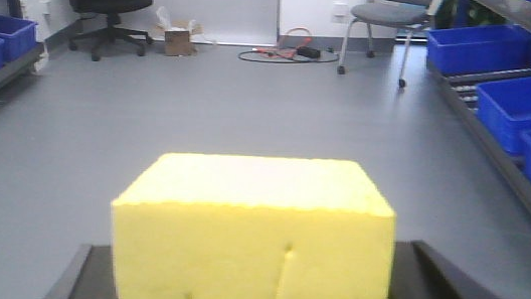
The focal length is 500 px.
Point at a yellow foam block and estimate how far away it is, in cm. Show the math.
Pixel: (252, 284)
Endpoints: (114, 276), (390, 276)
Span in pixels = 390 - 114 = 276 px
True span ≈ 4.9 cm
Distance = focal length * true span / span in pixels = 500 * 4.9 / 276 = 8.9 cm
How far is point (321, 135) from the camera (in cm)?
251.6
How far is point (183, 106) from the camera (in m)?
2.801
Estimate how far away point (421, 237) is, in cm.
180.0
